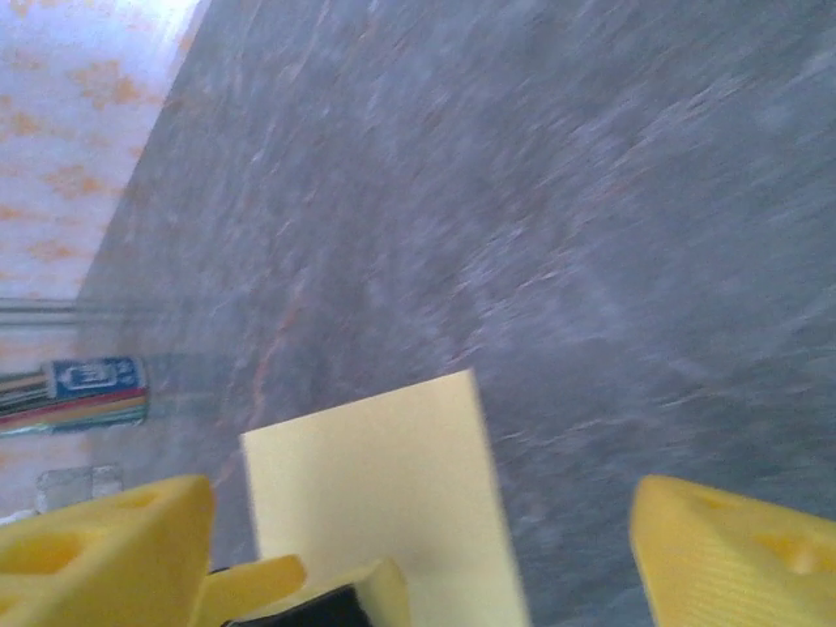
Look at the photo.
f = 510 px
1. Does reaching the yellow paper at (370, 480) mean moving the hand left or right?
left
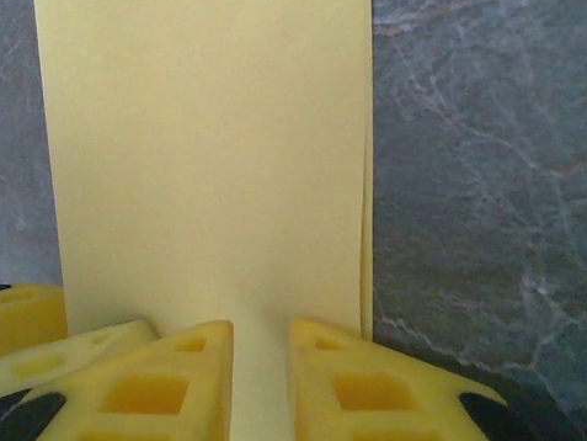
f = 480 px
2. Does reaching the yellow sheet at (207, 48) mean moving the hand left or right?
left
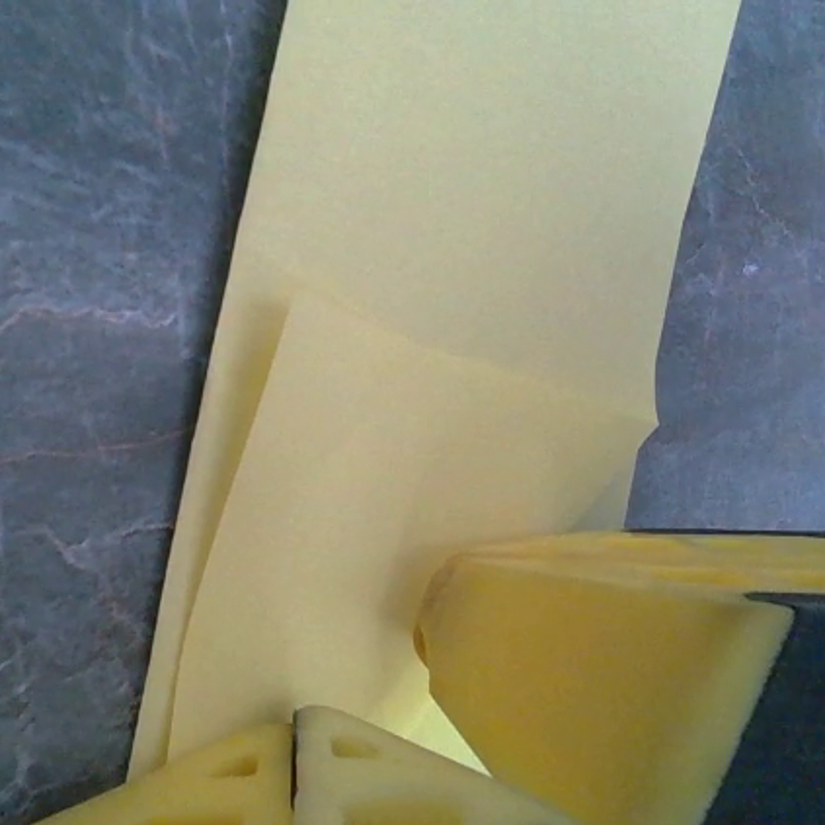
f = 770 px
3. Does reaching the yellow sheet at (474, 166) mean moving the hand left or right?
right
